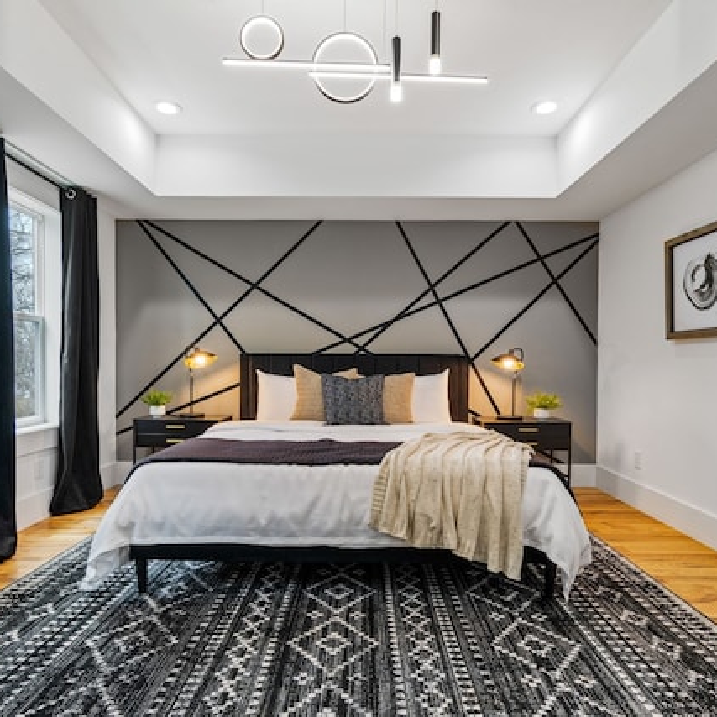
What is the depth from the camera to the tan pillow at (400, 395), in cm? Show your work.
Opposite edges: (399, 374), (397, 424)
Actual size across the view ≈ 38.1 cm
Size in pixels = √((399 − 397)² + (424 − 374)²) = 50 px
Focal length ≈ 580 px
Depth = focal length × actual size ÷ size in pixels = 580 × 38.1 ÷ 50 = 442.0 cm
